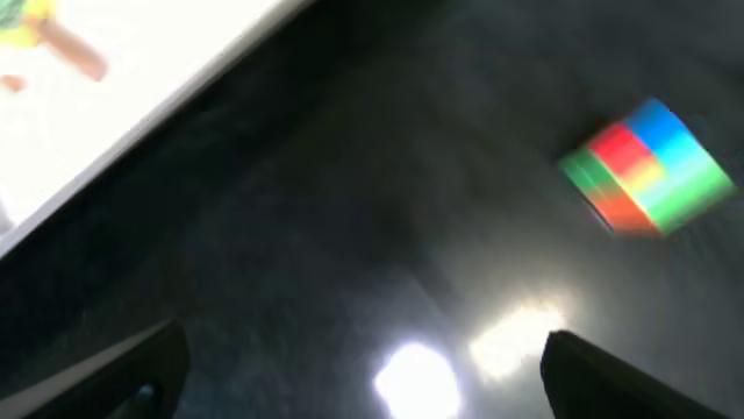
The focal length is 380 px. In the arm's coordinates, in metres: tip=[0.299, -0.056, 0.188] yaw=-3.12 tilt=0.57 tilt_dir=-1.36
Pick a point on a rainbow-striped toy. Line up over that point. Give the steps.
Rainbow-striped toy: at (648, 165)
Going straight down, the gripper lands at: (402, 270)
Offset right in the picture ≈ 0.146 m
Offset up in the picture ≈ 0.069 m
Picture right, in the arm's axes = (cos(yaw), sin(yaw)) = (cos(-3.12), sin(-3.12)) = (-1.000, -0.022)
Picture up, in the arm's axes = (-sin(yaw), cos(yaw)) = (0.022, -1.000)
Move = offset right × picture right + offset up × picture up = 0.146 × (-1.000, -0.022) + 0.069 × (0.022, -1.000) = (-0.144, -0.072) m
Goal = tip + move = (0.299, -0.056) + (-0.144, -0.072) = (0.155, -0.128) m
Length of the move = √((-0.144)² + (-0.072)²) = 0.161 m
Lined up to begin with (within 0.02 m)? 0.161 ≥ 0.02, so no
